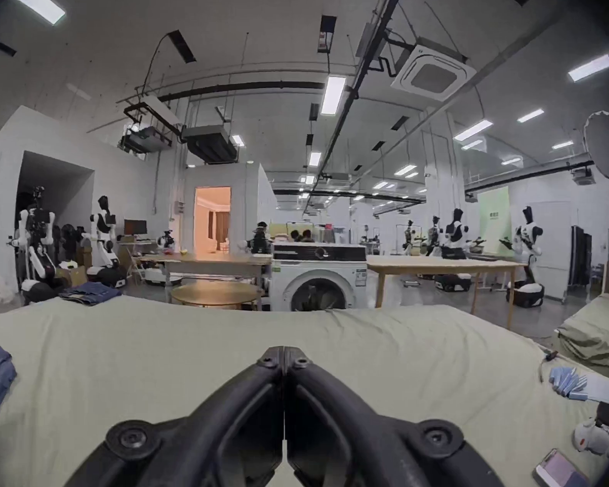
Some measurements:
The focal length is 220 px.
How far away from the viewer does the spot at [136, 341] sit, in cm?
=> About 46.6 centimeters
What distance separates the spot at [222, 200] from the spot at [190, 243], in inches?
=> About 66.2 inches
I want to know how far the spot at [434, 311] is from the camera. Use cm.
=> About 87.1 centimeters
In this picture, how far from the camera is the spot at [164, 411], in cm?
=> About 25.0 centimeters
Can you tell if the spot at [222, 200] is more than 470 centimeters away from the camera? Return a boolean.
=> True
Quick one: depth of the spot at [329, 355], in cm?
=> About 53.0 centimeters
